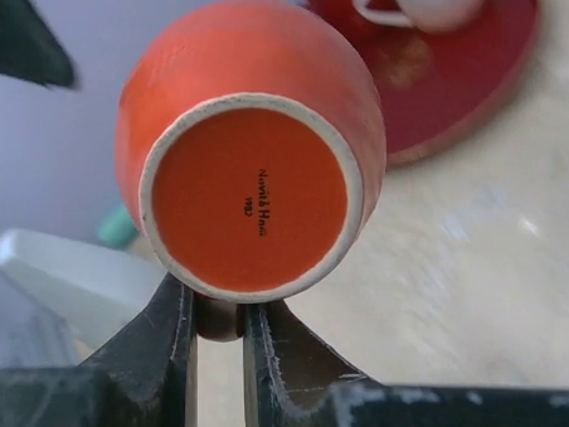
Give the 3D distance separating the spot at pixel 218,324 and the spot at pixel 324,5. 60.0 cm
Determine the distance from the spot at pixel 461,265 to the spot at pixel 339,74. 41.9 cm
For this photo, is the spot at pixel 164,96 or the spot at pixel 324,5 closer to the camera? the spot at pixel 164,96
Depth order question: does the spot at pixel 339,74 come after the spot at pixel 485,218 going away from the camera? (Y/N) N
